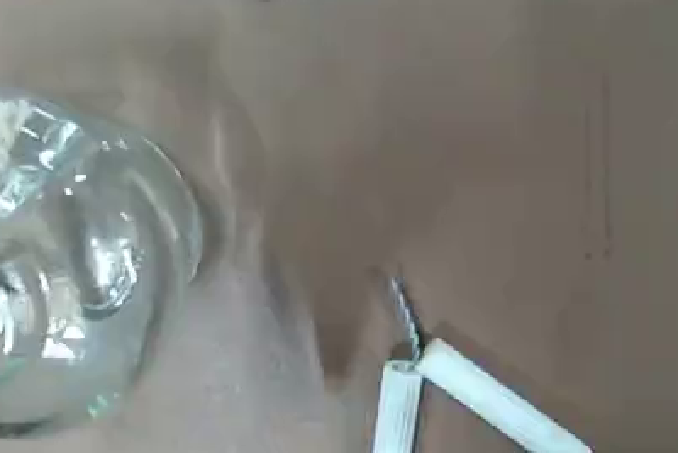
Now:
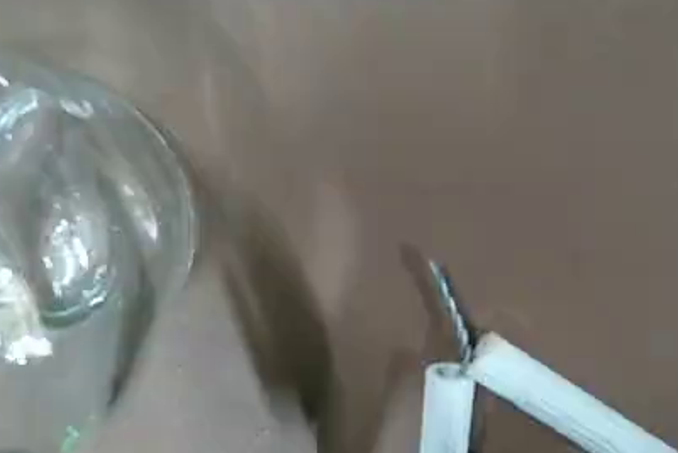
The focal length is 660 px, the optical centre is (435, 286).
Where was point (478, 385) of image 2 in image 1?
[425, 380]
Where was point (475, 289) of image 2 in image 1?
[423, 304]
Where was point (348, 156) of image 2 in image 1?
[327, 196]
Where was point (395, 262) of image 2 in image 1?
[361, 280]
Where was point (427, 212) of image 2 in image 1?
[388, 243]
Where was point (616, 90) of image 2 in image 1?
[535, 158]
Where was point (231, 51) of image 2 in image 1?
[238, 110]
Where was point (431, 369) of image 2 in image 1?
[388, 365]
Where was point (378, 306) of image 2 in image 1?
[346, 314]
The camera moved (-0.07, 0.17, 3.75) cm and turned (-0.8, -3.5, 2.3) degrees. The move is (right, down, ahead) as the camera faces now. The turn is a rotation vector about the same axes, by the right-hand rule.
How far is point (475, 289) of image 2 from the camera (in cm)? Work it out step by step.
In image 1: (423, 304)
Lens distortion: small
With the camera's turn undone = (423, 304) rotated by (0.8, 3.5, -2.3) degrees = (464, 294)
Shift in x = 464 − 475 = -11 px
Pixels from centre = 464 − 435 = 29 px
Depth = (focal length × move right − pixels from centre × move ahead) ÷ shift = (660 × (-0.07) − 29 × 3.75) ÷ (-11) = (-46.2 − 108.75) ÷ (-11) = -154.95 ÷ (-11) = 14.1 cm
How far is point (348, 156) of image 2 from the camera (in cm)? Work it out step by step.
In image 1: (327, 196)
Lens distortion: small
With the camera's turn undone = (327, 196) rotated by (0.8, 3.5, -2.3) degrees = (364, 191)
Shift in y = 191 − 156 = 35 px
Pixels from centre = 191 − 286 = -95 px
Depth = (focal length × move down − pixels from centre × move ahead) ÷ shift = (660 × 0.17 − (-95) × 3.75) ÷ 35 = (112.2 − (-356.25)) ÷ 35 = 468.45 ÷ 35 = 13.4 cm
